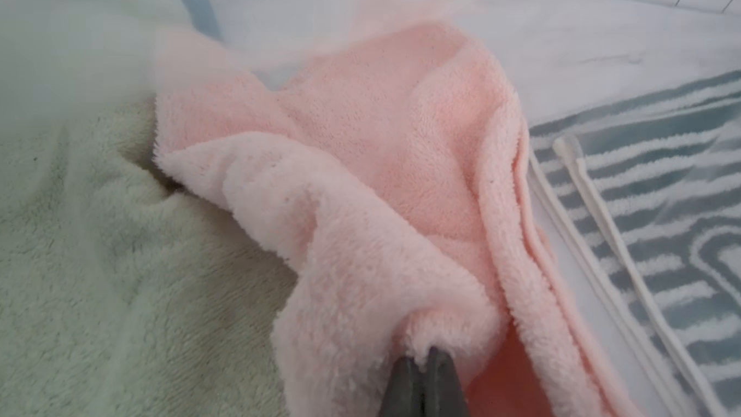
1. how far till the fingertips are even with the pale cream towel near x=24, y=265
6.2 cm
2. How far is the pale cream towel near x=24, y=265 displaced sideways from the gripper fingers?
left by 17.6 cm
